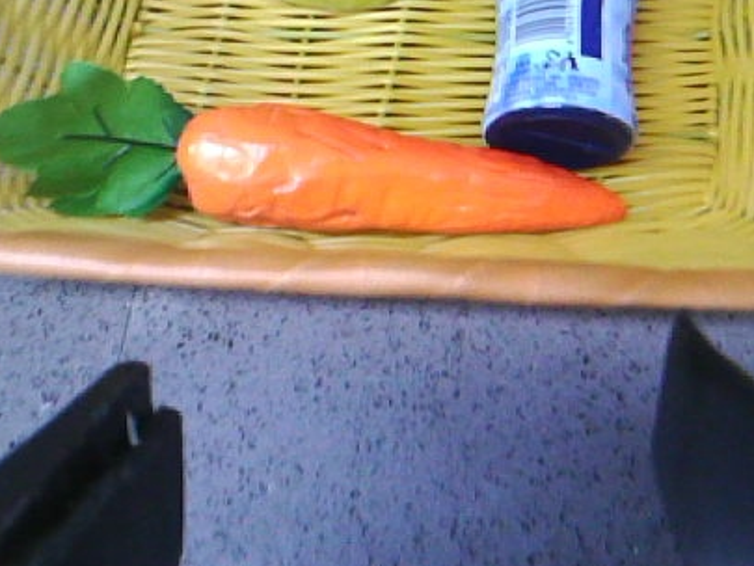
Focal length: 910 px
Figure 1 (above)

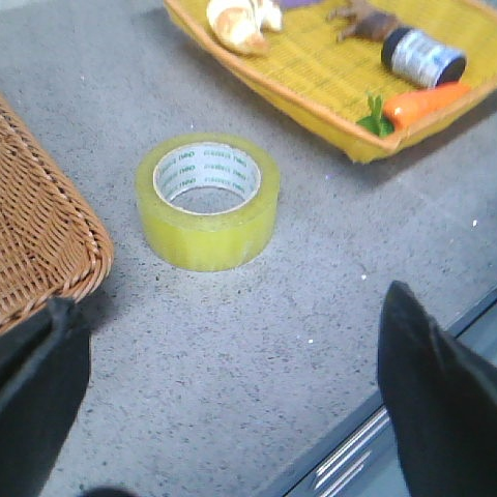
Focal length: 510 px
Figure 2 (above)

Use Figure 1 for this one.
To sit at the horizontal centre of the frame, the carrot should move right.
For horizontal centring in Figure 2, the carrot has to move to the left.
